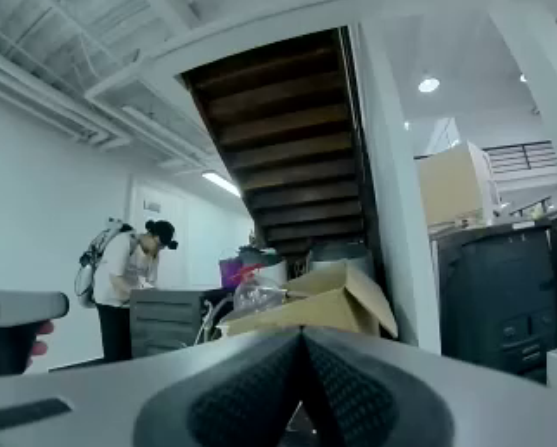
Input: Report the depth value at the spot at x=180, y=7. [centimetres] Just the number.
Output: 133
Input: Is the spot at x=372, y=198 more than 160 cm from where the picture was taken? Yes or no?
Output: Yes.
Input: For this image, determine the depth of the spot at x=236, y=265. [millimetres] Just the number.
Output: 1800
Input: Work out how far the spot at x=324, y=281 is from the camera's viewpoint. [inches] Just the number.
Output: 56
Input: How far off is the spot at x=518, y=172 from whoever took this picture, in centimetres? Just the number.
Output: 508
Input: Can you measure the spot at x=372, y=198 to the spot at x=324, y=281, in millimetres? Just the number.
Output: 1725
